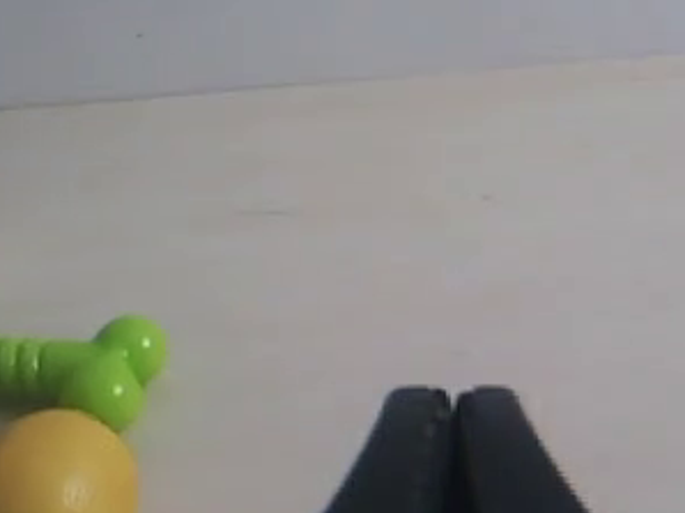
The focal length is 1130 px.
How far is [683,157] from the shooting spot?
61.0 cm

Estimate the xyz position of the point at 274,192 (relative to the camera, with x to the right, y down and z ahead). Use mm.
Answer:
(-37, -35, 621)

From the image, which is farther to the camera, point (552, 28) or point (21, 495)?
point (552, 28)

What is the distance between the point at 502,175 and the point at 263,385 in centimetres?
19.2

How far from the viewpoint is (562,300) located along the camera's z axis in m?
0.524

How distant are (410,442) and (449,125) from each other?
1.859 feet

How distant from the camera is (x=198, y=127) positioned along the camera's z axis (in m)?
0.682

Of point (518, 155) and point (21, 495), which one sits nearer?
point (21, 495)

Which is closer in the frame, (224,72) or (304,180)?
(304,180)

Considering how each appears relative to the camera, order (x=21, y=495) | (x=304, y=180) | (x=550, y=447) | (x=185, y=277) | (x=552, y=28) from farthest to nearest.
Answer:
(x=552, y=28), (x=304, y=180), (x=185, y=277), (x=550, y=447), (x=21, y=495)

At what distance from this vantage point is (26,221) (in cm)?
61.8

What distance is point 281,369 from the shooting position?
50.7cm

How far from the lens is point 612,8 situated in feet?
2.240

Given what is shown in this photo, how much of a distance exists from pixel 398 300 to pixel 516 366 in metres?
0.071

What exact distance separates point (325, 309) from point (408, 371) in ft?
0.195

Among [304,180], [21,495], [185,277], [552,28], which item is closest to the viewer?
[21,495]

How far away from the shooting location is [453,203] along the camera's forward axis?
595mm

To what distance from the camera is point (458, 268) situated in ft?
1.811

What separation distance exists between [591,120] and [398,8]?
5.40 inches

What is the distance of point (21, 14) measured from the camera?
0.682m

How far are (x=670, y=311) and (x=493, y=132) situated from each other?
18.1 cm

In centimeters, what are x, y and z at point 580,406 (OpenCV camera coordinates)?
(9.9, 6.2, 47.0)

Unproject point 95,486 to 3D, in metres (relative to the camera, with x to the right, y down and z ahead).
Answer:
(-0.082, 0.077, 0.401)
